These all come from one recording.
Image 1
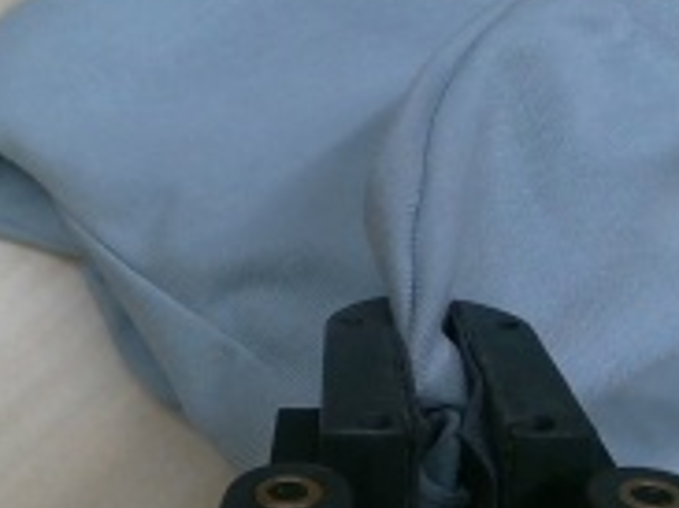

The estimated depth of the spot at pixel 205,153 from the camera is 16.1 cm.
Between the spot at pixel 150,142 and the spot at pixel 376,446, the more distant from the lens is the spot at pixel 150,142.
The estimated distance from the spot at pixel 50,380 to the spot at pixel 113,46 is 6.9 cm.
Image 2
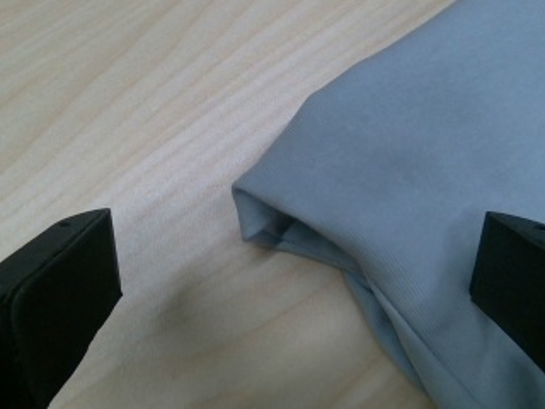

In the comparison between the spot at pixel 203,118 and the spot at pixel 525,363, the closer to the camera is the spot at pixel 525,363.
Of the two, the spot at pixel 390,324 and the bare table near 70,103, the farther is the bare table near 70,103.
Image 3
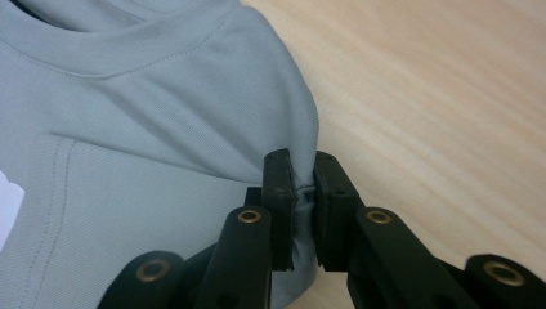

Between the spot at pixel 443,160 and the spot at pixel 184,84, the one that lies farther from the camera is the spot at pixel 443,160.
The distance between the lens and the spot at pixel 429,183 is 14.1 cm.
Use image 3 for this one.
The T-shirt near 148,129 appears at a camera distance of 9.8 cm.
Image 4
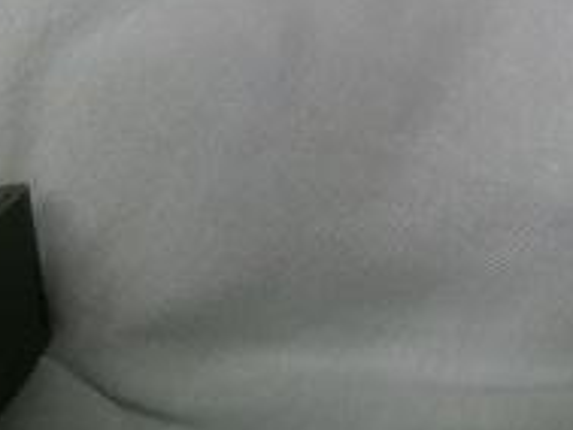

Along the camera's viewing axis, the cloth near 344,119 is 11.0 cm out.
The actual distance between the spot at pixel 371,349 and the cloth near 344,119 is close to 3.9 cm.
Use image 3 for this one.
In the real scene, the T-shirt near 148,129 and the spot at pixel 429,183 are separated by 13.3 cm, point to point.
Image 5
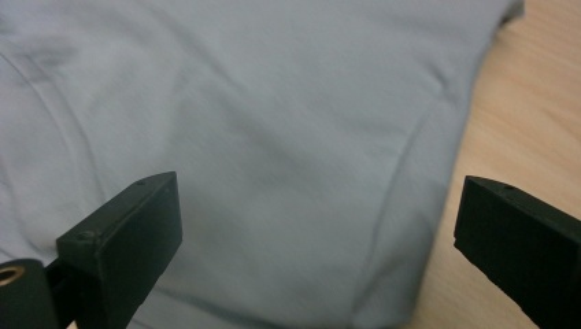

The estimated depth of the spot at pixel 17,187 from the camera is 10.9 cm.
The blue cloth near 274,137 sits 12.3 cm from the camera.
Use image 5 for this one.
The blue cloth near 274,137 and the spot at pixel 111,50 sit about 10.2 cm from each other.
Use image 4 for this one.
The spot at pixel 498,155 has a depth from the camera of 9.5 cm.
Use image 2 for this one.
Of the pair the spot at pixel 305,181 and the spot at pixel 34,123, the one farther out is the spot at pixel 34,123.
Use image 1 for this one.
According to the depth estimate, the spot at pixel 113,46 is 16.9 cm from the camera.
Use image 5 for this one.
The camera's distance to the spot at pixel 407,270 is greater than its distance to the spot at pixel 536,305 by 4.8 cm.
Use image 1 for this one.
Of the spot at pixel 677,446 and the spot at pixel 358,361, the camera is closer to the spot at pixel 358,361.
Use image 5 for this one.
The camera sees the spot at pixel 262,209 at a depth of 10.8 cm.
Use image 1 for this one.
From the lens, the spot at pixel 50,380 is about 15.8 cm away.
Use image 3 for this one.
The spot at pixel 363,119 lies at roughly 14.6 cm from the camera.
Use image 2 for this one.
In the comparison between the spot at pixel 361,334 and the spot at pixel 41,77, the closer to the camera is the spot at pixel 361,334.
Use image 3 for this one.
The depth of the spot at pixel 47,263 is 9.3 cm.
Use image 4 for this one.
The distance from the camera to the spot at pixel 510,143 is 9.6 cm.
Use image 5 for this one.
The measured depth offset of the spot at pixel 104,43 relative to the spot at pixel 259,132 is 2.8 cm.
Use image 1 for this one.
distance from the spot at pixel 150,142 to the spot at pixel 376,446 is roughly 10.0 cm
